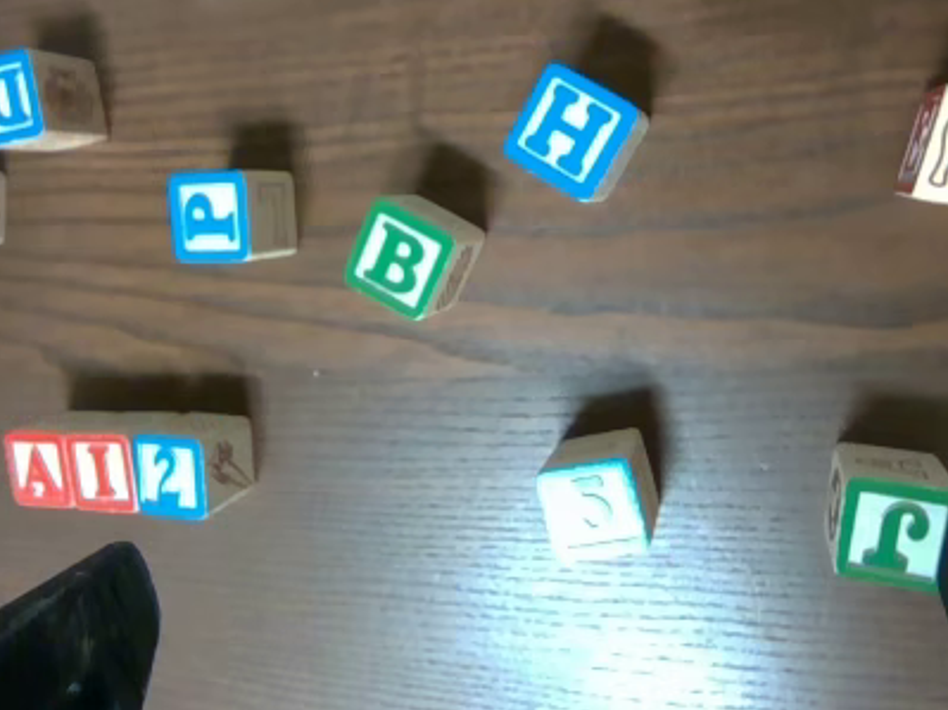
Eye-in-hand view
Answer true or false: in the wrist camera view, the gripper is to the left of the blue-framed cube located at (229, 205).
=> false
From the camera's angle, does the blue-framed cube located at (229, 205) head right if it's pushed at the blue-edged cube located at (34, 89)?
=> no
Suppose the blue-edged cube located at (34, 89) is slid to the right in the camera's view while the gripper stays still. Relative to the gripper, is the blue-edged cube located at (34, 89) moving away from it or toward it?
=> toward it
